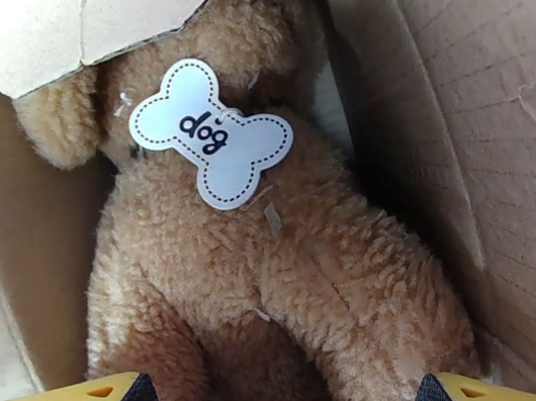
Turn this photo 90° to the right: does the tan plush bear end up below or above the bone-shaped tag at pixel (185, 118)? below
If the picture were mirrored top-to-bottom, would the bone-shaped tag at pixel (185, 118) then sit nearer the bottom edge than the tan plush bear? yes
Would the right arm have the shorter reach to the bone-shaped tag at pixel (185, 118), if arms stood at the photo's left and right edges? no
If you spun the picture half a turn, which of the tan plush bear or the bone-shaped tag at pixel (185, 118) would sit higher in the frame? the tan plush bear
